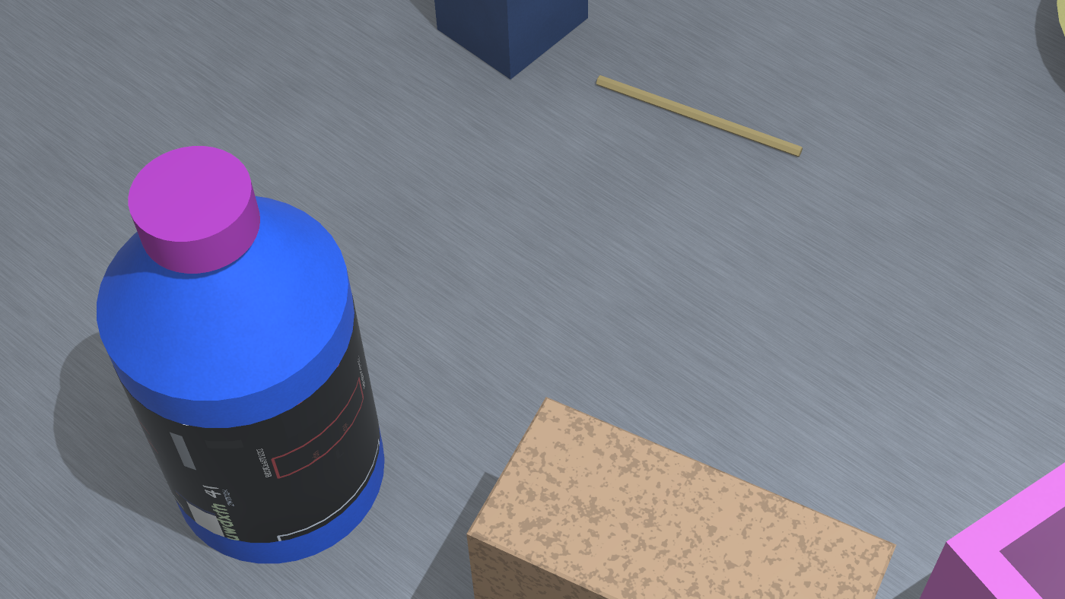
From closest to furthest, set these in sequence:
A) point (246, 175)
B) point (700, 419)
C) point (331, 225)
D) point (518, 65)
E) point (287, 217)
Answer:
point (246, 175) < point (287, 217) < point (700, 419) < point (331, 225) < point (518, 65)

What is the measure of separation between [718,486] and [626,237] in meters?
0.156

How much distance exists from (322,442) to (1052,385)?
241 millimetres

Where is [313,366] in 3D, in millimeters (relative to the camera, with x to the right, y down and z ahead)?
(-57, 17, 395)

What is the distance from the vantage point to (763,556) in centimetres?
38.6

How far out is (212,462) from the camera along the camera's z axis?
0.414 meters

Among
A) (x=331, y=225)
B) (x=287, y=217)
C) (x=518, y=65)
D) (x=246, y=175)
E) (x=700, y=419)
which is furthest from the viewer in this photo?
(x=518, y=65)

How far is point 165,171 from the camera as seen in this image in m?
0.374

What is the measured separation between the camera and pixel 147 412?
0.404 meters

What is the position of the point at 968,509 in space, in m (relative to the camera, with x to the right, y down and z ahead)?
(0.136, 0.065, 0.472)

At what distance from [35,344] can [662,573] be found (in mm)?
246

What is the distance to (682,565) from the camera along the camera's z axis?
1.262ft

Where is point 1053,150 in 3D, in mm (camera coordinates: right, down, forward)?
(190, -55, 554)

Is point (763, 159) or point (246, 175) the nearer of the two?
point (246, 175)

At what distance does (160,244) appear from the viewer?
0.364 m

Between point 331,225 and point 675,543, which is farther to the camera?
point 331,225

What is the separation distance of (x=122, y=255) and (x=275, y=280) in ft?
0.150

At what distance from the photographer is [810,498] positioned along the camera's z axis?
47.6cm

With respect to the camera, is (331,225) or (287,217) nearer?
(287,217)

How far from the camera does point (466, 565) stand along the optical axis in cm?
46.5

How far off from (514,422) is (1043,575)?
20.7 centimetres

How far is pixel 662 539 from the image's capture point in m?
0.389

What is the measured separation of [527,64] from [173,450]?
0.232 meters
